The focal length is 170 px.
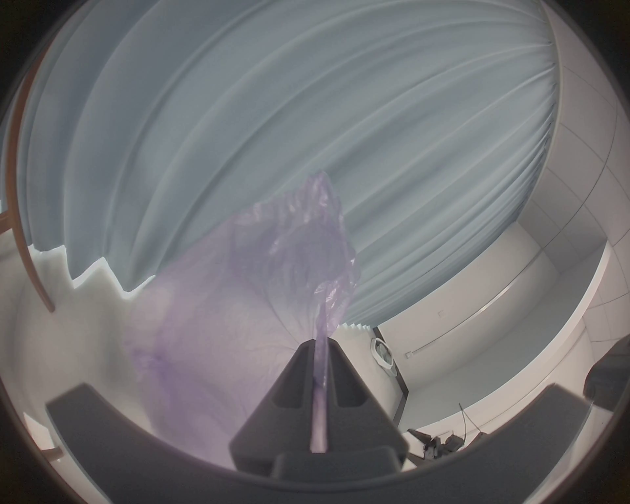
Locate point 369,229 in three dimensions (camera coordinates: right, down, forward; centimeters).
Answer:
(19.4, -8.1, 57.8)

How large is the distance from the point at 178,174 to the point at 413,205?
670 millimetres

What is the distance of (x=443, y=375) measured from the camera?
4.950ft

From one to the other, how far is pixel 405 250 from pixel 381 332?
1818mm

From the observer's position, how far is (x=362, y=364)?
1.397 metres

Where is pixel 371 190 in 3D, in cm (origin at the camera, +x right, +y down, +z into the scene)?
(14.9, -16.0, 41.3)

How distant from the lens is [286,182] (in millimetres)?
323

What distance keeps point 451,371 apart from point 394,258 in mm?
2044

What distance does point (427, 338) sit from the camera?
5.874 ft

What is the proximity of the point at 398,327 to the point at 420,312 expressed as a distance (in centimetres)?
35.4

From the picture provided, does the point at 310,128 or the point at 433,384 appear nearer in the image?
the point at 310,128

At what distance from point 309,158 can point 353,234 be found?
0.344 metres

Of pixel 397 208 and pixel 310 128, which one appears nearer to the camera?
pixel 310 128

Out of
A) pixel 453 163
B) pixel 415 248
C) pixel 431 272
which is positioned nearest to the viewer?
pixel 453 163

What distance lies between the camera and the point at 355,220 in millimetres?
579

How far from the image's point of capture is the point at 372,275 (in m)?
0.885

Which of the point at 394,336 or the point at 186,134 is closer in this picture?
the point at 186,134

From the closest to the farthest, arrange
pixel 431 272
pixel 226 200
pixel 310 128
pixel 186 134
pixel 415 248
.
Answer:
pixel 186 134 → pixel 310 128 → pixel 226 200 → pixel 415 248 → pixel 431 272

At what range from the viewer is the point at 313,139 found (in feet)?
0.948

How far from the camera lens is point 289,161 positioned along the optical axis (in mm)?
306

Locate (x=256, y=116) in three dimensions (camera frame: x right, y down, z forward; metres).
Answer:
(-0.114, -0.265, 0.267)

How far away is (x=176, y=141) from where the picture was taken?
0.194 metres

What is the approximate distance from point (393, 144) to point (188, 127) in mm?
447
